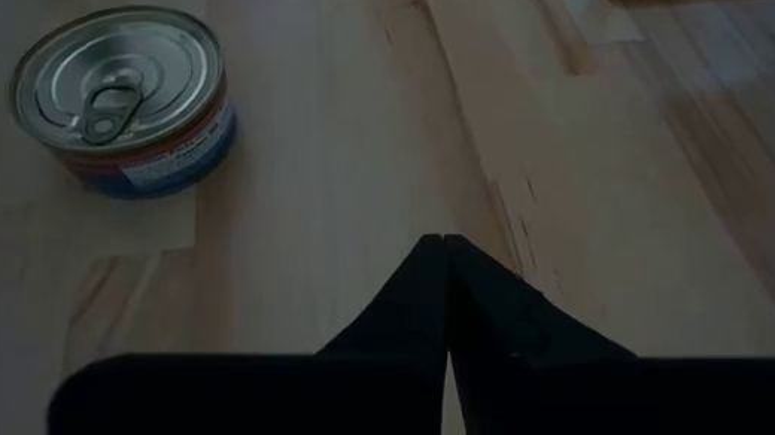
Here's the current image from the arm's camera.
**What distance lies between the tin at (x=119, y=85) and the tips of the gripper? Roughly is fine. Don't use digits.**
seven inches

